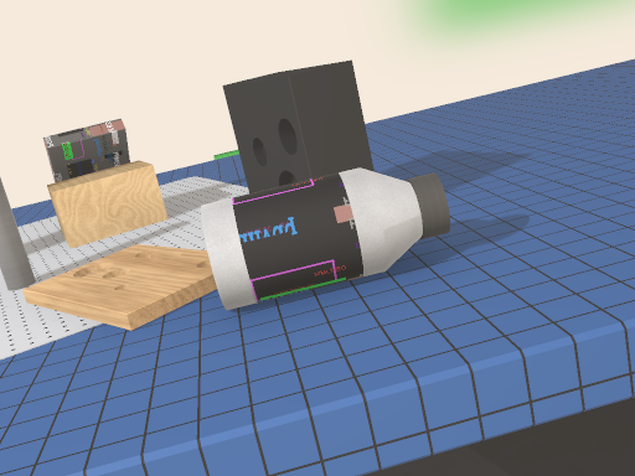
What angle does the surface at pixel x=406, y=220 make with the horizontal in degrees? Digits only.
88
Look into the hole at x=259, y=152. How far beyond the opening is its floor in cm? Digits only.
0.6
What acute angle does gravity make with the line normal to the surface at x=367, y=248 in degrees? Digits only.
76
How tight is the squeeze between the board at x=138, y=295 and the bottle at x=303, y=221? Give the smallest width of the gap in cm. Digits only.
1.2
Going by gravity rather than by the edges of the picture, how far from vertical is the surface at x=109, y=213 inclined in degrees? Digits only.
0
